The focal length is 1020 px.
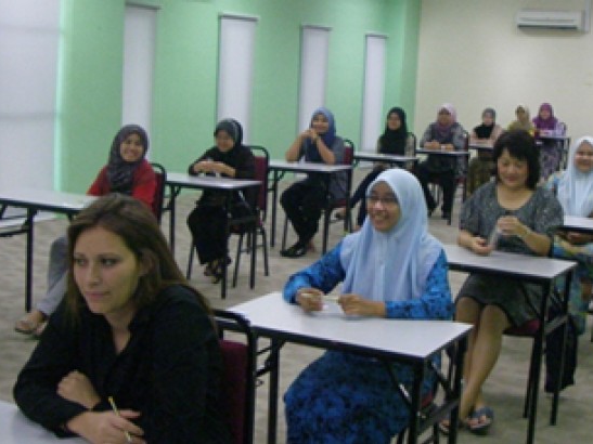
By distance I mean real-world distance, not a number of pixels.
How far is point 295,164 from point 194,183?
1.73 m

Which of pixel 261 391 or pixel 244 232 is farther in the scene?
pixel 244 232

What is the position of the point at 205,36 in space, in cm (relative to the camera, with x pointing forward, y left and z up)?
(1127, 100, 204)

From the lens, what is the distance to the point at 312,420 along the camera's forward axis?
115 inches

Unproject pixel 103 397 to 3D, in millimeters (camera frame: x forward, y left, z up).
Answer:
(2143, 400, -365)

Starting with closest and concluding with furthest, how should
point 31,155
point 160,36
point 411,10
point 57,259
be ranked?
point 57,259
point 31,155
point 160,36
point 411,10

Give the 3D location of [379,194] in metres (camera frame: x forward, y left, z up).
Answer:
(3.24, -0.26, 0.09)

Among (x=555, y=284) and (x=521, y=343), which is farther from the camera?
(x=521, y=343)

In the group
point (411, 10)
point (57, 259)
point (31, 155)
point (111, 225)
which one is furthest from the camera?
point (411, 10)

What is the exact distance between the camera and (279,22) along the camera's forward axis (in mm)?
12584

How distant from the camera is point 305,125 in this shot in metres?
13.5

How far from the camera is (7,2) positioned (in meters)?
8.41

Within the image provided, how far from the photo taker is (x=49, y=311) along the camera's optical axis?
507 cm

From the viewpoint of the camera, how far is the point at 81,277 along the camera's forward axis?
205 centimetres

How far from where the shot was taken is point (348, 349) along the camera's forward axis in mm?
2653

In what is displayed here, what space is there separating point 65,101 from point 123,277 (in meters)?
7.30

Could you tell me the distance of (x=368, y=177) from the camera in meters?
8.82

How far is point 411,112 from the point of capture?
16.5 metres

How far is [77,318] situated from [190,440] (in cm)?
36

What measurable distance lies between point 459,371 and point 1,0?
21.2 feet

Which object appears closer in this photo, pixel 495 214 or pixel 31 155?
pixel 495 214

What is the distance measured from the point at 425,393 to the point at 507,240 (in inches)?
56.6

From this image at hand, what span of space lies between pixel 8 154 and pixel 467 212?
208 inches
